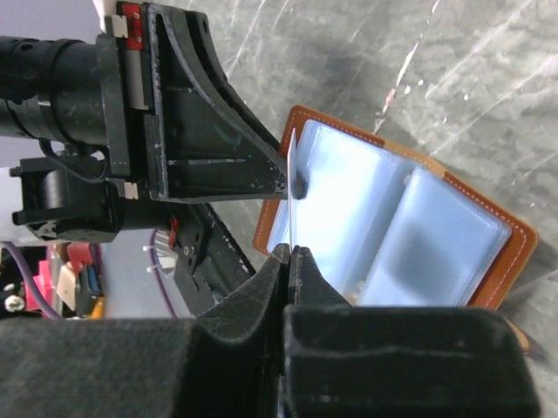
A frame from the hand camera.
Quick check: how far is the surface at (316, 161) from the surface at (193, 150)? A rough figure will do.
As the crow flies, the surface at (316, 161) to the surface at (193, 150) is 71 millimetres.

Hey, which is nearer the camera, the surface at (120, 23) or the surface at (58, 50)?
Between the surface at (120, 23) and the surface at (58, 50), the one more in the foreground is the surface at (120, 23).

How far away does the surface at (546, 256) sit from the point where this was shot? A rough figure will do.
The camera sees the surface at (546, 256) at a depth of 154 millimetres.

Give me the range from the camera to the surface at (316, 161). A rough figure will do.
From the lens, the surface at (316, 161) is about 222 millimetres away.

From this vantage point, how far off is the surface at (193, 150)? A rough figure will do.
From where the picture was taken, the surface at (193, 150) is about 219 millimetres away.

